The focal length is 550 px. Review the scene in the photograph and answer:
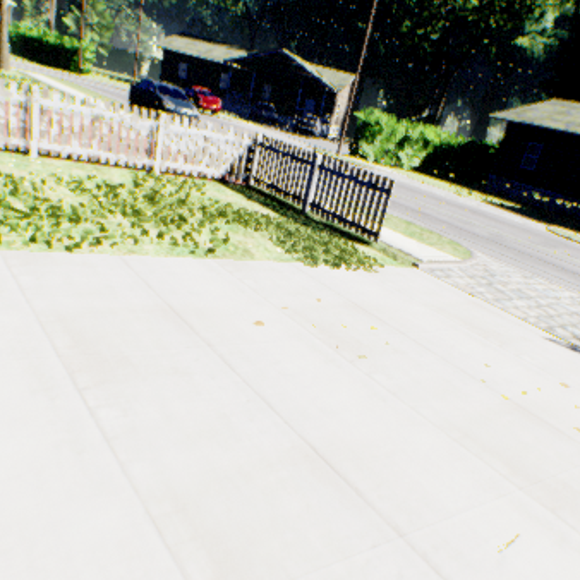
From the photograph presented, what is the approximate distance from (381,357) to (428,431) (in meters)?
1.35

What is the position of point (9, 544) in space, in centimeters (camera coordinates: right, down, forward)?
(-128, 117, 246)

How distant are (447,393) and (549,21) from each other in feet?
247

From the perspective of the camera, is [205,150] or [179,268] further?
[205,150]

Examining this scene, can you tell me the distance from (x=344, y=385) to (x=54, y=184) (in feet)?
23.1

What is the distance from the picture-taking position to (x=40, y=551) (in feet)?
8.05

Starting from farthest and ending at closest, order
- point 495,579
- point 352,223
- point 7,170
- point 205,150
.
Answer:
1. point 205,150
2. point 352,223
3. point 7,170
4. point 495,579

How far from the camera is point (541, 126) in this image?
33.6 m

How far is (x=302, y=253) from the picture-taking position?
8810mm

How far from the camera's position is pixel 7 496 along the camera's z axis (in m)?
2.74

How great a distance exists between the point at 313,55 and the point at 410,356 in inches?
2819

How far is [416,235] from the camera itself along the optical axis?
1259cm

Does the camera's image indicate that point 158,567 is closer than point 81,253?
Yes

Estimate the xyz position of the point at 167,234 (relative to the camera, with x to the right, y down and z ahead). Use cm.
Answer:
(-175, -76, 816)

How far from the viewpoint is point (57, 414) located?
3488mm

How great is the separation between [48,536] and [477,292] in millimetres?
7953

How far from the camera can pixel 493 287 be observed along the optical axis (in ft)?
31.7

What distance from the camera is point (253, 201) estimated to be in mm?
12513

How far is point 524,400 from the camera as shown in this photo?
5283 mm

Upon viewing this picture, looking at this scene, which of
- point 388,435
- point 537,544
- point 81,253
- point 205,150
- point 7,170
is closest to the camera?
point 537,544

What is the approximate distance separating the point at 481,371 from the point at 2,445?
4.56 metres

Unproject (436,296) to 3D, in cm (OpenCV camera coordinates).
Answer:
(226, 12, 836)

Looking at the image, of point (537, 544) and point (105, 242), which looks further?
point (105, 242)
